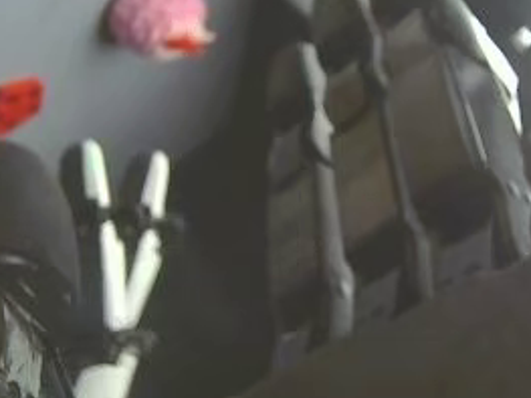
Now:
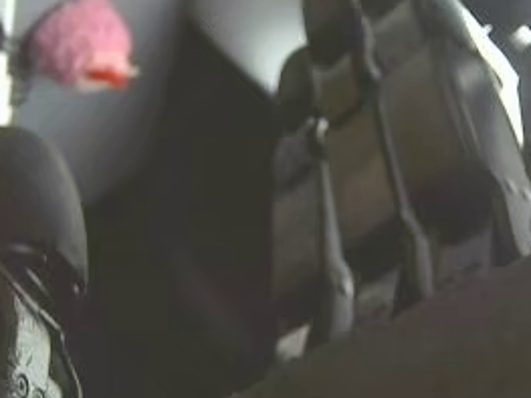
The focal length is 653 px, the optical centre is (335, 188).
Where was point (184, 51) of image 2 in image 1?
[259, 7]
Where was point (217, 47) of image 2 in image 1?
[288, 2]
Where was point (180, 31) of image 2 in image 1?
out of view
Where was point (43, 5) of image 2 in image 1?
out of view
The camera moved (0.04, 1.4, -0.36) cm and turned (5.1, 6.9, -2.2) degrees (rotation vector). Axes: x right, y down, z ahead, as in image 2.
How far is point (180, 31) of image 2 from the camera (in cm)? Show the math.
Match in image 1: out of view, so can't triangulate
Depth ~ 61.5 cm
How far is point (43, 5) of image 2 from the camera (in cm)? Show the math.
Match in image 1: out of view, so can't triangulate
Depth ~ 42.8 cm
